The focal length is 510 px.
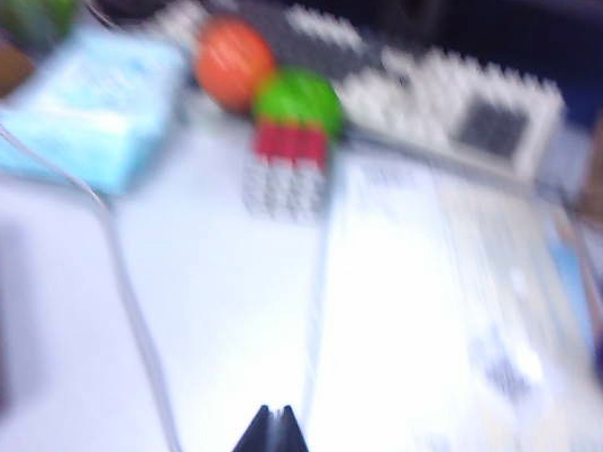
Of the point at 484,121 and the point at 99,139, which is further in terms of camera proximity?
the point at 484,121

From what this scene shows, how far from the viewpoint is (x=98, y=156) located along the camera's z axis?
0.41 metres

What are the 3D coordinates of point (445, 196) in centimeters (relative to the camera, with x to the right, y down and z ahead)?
(12.9, -2.6, 45.3)

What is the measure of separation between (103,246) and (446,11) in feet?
1.37

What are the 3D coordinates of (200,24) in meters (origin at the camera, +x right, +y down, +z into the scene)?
(-0.115, -0.232, 0.585)

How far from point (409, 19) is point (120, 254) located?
0.39 m

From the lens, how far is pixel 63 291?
35.5 cm

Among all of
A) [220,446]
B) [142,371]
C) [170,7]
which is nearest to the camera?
[220,446]

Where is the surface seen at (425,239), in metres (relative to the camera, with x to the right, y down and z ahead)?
(0.100, 0.011, 0.410)

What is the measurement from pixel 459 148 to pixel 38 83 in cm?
38.4

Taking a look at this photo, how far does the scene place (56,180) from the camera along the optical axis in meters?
0.41

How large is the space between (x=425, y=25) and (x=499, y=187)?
207mm

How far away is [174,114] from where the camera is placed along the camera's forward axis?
0.48 metres

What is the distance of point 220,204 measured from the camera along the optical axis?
0.43 metres

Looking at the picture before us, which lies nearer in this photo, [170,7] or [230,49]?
[230,49]

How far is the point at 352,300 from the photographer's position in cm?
36.2

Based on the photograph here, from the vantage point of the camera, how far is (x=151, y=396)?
1.007 ft

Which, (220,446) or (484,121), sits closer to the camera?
(220,446)

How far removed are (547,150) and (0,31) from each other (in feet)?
1.89

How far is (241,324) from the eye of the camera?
0.35m

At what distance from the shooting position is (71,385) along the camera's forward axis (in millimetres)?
308

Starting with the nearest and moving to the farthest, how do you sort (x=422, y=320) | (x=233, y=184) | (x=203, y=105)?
1. (x=422, y=320)
2. (x=233, y=184)
3. (x=203, y=105)

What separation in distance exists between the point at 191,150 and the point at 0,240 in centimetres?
17.3
